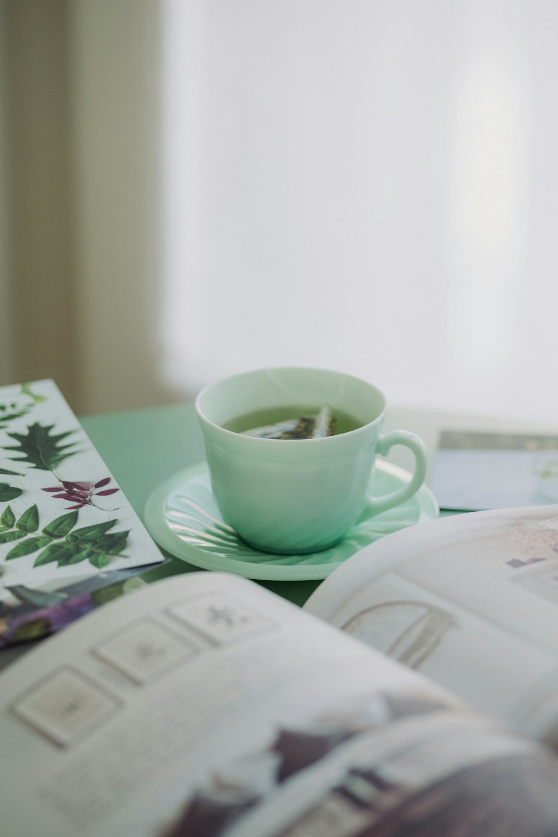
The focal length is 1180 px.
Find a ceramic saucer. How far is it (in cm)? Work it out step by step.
Pixel: (227, 552)
Edge pixels: (150, 530), (438, 512)
Apparent span = √((438 − 150)² + (530 − 512)²) = 289 px
Real span ≈ 14.7 cm
Depth = focal length × real span / apparent span = 1180 × 14.7 / 289 = 60.0 cm
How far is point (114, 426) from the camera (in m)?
0.73
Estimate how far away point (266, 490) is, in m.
0.55
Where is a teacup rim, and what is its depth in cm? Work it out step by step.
Pixel: (288, 441)
Edge pixels: (194, 404), (386, 408)
Apparent span = √((386 − 194)² + (408 − 404)²) = 192 px
Real span ≈ 9.4 cm
Depth = focal length × real span / apparent span = 1180 × 9.4 / 192 = 57.8 cm
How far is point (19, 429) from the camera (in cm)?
59.7
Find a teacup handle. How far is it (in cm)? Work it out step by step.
Pixel: (415, 476)
Edge pixels: (385, 510), (412, 433)
Apparent span = √((412 − 385)² + (510 − 433)²) = 82 px
Real span ≈ 4.1 cm
Depth = focal length × real span / apparent span = 1180 × 4.1 / 82 = 59.0 cm
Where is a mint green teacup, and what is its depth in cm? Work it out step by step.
Pixel: (298, 468)
Edge pixels: (206, 443), (423, 481)
Apparent span = √((423 − 206)² + (481 − 443)²) = 220 px
Real span ≈ 10.6 cm
Depth = focal length × real span / apparent span = 1180 × 10.6 / 220 = 56.9 cm
